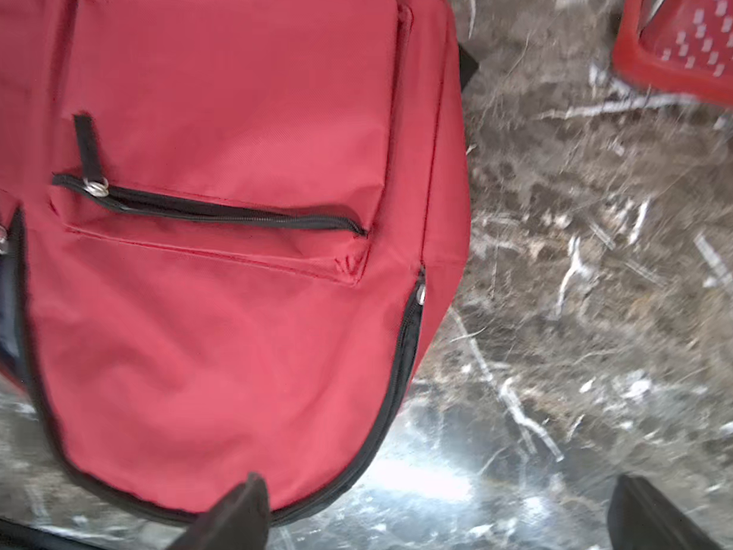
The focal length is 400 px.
> Say whether the point at (214, 240) is located less than 28 inches from the camera that shot this.
Yes
> Distance of the point at (0, 519) from the lens, in inches? Roughly is fine. Number only.
19
> Report the point-to-point distance between the point at (432, 5) and the point at (24, 161). (Unit: inches) Roughly is fine. Number only.
12
> Is the point at (720, 212) or the point at (432, 5) the nearer one?
point at (432, 5)
> What's the depth to the point at (401, 218), in inches? Roughly is fine. Number only.
11
